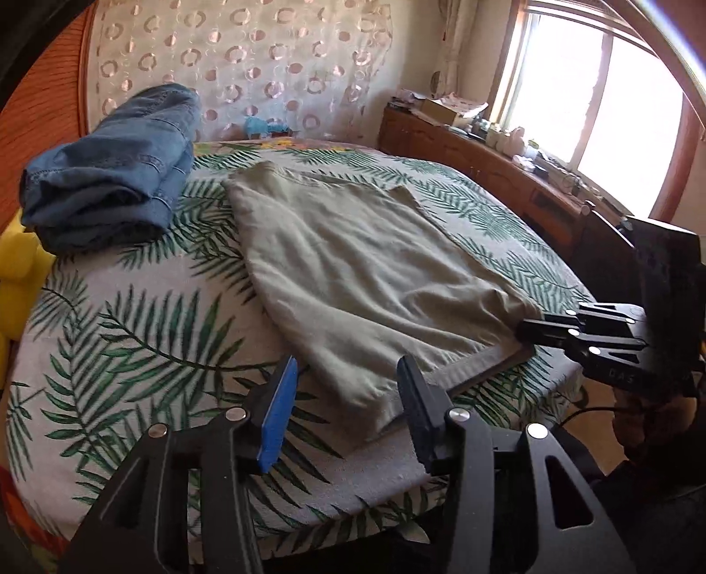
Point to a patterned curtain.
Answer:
[247,66]

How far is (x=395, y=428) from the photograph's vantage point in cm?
13.3

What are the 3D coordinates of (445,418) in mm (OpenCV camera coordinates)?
(31, 37, 75)

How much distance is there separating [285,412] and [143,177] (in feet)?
0.689

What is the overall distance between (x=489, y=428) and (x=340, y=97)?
2233 mm

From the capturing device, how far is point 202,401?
0.401ft

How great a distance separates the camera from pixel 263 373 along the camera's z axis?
14.2 cm

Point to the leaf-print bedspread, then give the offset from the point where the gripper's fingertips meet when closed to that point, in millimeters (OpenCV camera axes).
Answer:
(133,336), offset (-135, -11, 4)

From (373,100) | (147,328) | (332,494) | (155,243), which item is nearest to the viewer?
(332,494)

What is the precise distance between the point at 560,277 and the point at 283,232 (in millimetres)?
363

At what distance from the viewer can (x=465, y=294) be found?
194mm

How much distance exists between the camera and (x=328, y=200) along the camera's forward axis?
0.265 metres

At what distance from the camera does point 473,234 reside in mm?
307

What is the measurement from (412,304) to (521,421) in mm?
116

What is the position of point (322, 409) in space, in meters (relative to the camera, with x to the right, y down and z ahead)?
(-0.012, 0.058, 0.135)

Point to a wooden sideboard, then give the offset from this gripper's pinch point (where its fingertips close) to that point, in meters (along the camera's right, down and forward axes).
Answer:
(477,164), offset (0.760, -0.813, 1.191)

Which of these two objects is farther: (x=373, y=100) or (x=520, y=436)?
(x=373, y=100)

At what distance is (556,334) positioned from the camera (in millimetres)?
146

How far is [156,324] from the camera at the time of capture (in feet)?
0.475

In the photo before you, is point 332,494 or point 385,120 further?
point 385,120
